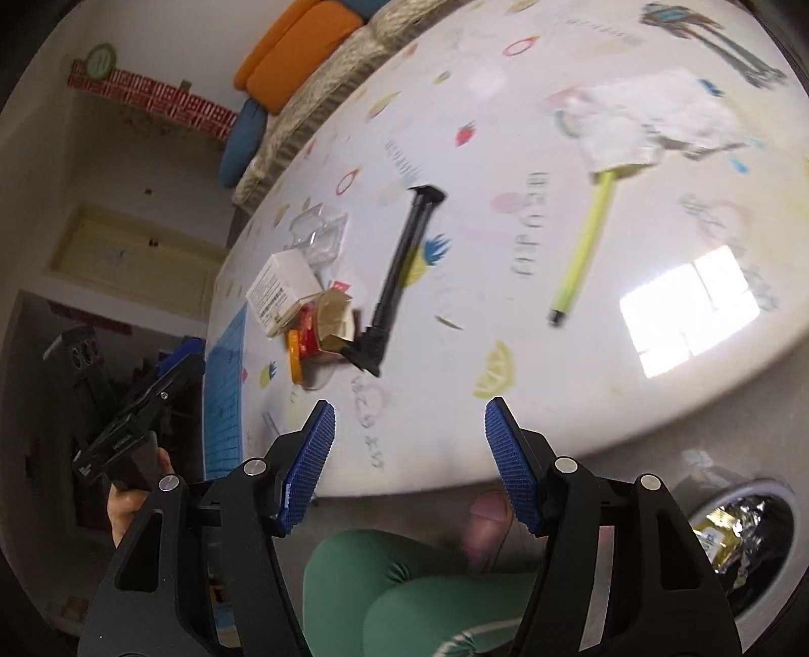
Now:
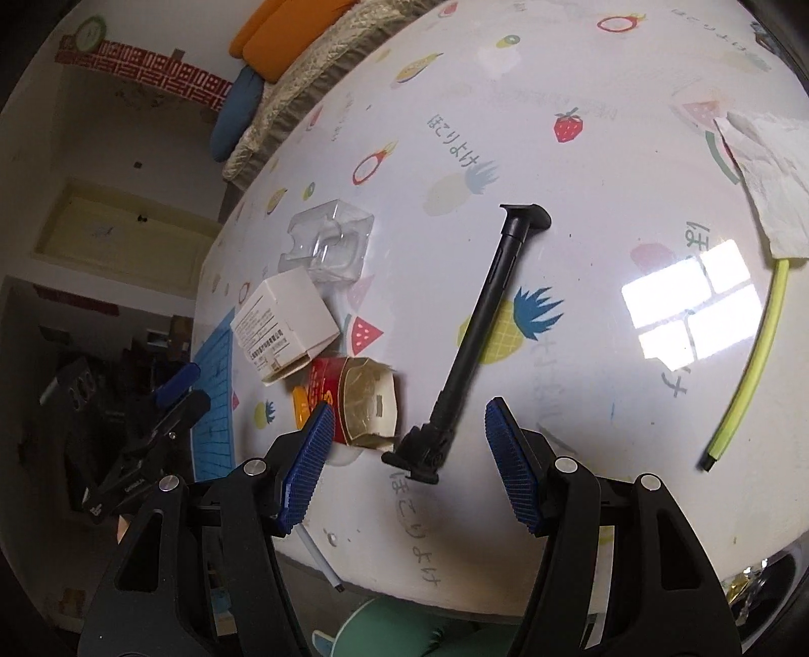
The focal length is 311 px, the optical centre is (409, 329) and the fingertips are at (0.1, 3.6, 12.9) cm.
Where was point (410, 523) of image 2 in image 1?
[363, 415]
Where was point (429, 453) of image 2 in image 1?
[370, 345]
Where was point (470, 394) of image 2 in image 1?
[399, 308]
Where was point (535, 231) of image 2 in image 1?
[436, 203]
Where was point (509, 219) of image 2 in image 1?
[417, 196]
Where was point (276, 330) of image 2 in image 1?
[279, 289]
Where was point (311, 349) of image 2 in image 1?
[302, 299]
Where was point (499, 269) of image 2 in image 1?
[409, 227]
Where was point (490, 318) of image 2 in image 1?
[405, 256]
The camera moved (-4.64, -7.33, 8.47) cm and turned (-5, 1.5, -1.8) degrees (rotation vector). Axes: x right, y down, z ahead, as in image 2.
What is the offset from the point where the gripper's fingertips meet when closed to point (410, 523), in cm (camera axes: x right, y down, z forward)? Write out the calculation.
Same point in image 1: (363, 415)
Lens distortion: too large to triangulate
Depth ≈ 16.8 cm
Right of the camera ≈ 0.1 cm
Down from the camera ≈ 12.2 cm
Offset = (right, down, depth) − fingertips = (0.1, 12.2, 16.8) − (0.1, 3.6, 12.9) = (0.0, 8.6, 3.9) cm
If I closed now, would that point be between the fingertips? no
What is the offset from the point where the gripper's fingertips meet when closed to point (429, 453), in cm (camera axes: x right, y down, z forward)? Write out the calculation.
Same point in image 1: (370, 345)
Lens distortion: small
Corrected for the turn = (370, 345) rotated by (5, -1.5, 1.8) degrees = (362, 316)
Shift in y = 316 − 453 = -137 px
Pixels from centre = 316 − 329 = -13 px
Depth = (focal length × move down − pixels from centre × move ahead) ÷ shift = (311 × (-7.33) − (-13) × 8.47) ÷ (-137) = (-2279.63 − (-110.11)) ÷ (-137) = -2169.52 ÷ (-137) = 15.8 cm
Right of the camera ≈ 1.1 cm
Down from the camera ≈ 6.7 cm
Offset = (right, down, depth) − fingertips = (1.1, 6.7, 15.8) − (0.1, 3.6, 12.9) = (1.0, 3.1, 2.9) cm
If I closed now, would that point be between the fingertips? no
